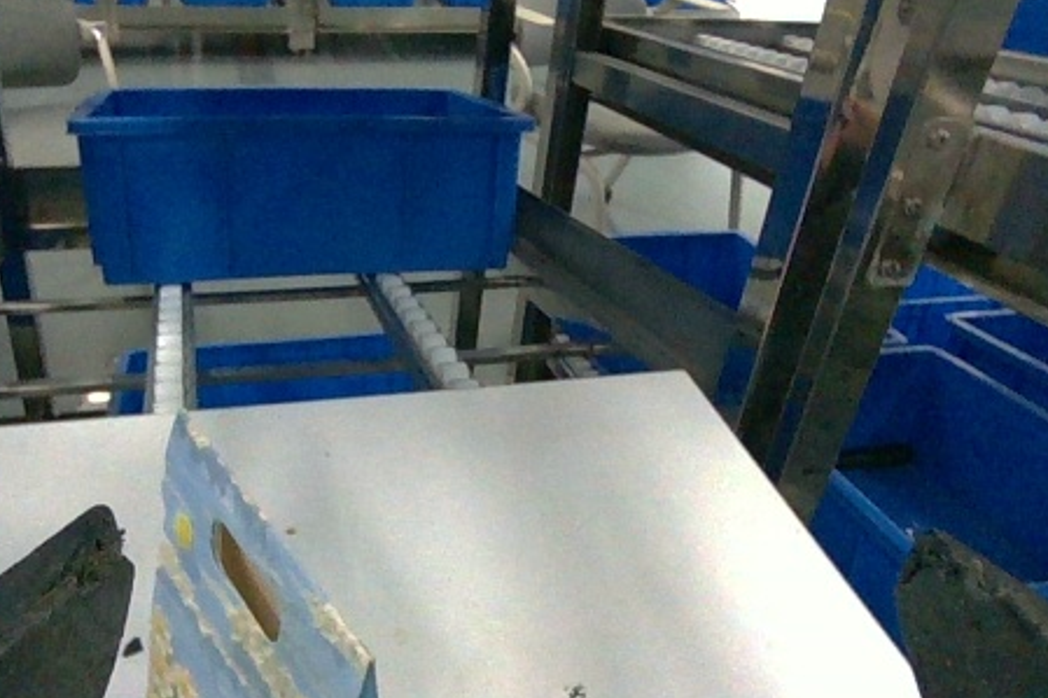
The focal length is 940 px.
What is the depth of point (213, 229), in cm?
95.4
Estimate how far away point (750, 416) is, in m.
0.709
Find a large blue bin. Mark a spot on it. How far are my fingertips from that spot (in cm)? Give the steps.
Where the fingertips would meet: at (518, 541), depth ≈ 10.1 cm
Large blue bin: at (213, 183), depth ≈ 93.5 cm
Forward = object depth - fingertip depth = 93.5 - 10.1 = 83.4 cm
Right of the fingertips ≈ -23.1 cm
Down from the fingertips ≈ -17.0 cm
Distance = √(forward² + right² + down²) = √(83.4² + (-23.1)² + (-17.0)²) = 88.2 cm
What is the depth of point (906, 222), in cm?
66.5
